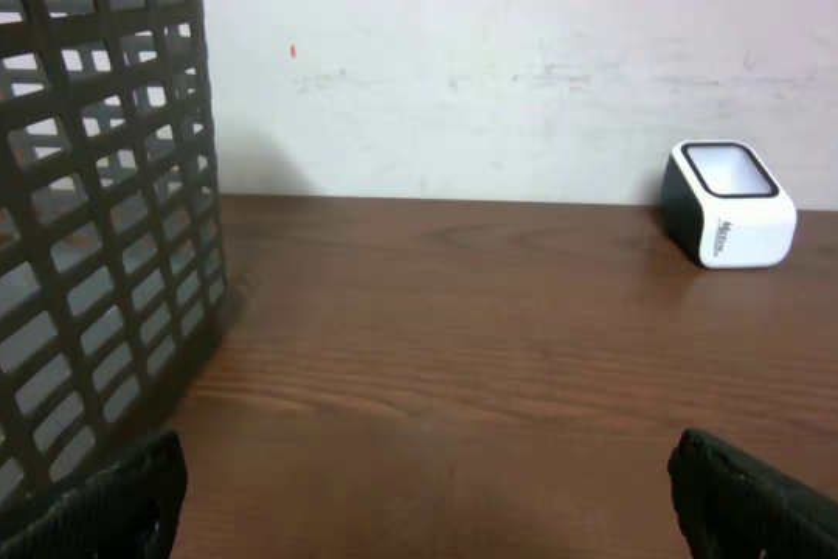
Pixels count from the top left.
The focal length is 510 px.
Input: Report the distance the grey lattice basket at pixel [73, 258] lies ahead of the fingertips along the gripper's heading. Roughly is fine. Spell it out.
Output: Five inches
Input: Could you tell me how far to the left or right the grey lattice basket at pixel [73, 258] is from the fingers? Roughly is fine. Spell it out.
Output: Left: six inches
